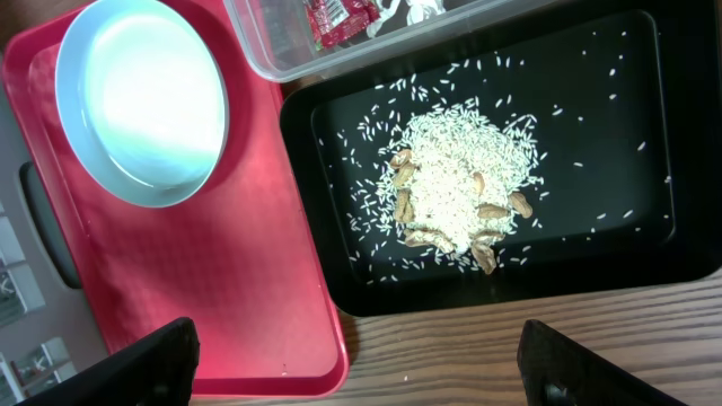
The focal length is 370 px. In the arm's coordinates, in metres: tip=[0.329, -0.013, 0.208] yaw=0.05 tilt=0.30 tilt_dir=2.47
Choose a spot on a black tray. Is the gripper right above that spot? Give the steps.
Black tray: at (662, 112)
Going straight down, the gripper lands at: (418, 187)
Gap right in the picture ≈ 0.161 m
Gap up in the picture ≈ 0.059 m
Picture right, in the arm's axes = (cos(yaw), sin(yaw)) = (cos(0.05), sin(0.05)) = (0.999, 0.050)
Picture up, in the arm's axes = (-sin(yaw), cos(yaw)) = (-0.050, 0.999)
Move = gap right × picture right + gap up × picture up = 0.161 × (0.999, 0.050) + 0.059 × (-0.050, 0.999) = (0.158, 0.067) m
Goal = tip + move = (0.329, -0.013) + (0.158, 0.067) = (0.487, 0.054) m
Length of the move = √(0.158² + 0.067²) = 0.172 m
Lined up (within 0.02 m)? 0.172 ≥ 0.02, so no
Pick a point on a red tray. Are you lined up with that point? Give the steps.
Red tray: at (209, 259)
Going straight down, the gripper lands at: (418, 187)
Gap right in the picture ≈ -0.209 m
Gap up in the picture ≈ -0.087 m
Picture right, in the arm's axes = (cos(yaw), sin(yaw)) = (cos(0.05), sin(0.05)) = (0.999, 0.050)
Picture up, in the arm's axes = (-sin(yaw), cos(yaw)) = (-0.050, 0.999)
Move = gap right × picture right + gap up × picture up = -0.209 × (0.999, 0.050) + (-0.087) × (-0.050, 0.999) = (-0.204, -0.097) m
Goal = tip + move = (0.329, -0.013) + (-0.204, -0.097) = (0.125, -0.110) m
Length of the move = √((-0.204)² + (-0.097)²) = 0.226 m
Lined up (within 0.02 m)? 0.226 ≥ 0.02, so no
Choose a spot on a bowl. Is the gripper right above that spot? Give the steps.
Bowl: at (141, 99)
Going straight down, the gripper lands at: (418, 187)
Gap right in the picture ≈ -0.262 m
Gap up in the picture ≈ 0.072 m
Picture right, in the arm's axes = (cos(yaw), sin(yaw)) = (cos(0.05), sin(0.05)) = (0.999, 0.050)
Picture up, in the arm's axes = (-sin(yaw), cos(yaw)) = (-0.050, 0.999)
Move = gap right × picture right + gap up × picture up = -0.262 × (0.999, 0.050) + 0.072 × (-0.050, 0.999) = (-0.265, 0.059) m
Goal = tip + move = (0.329, -0.013) + (-0.265, 0.059) = (0.064, 0.046) m
Length of the move = √((-0.265)² + 0.059²) = 0.271 m
Lined up (within 0.02 m)? 0.271 ≥ 0.02, so no
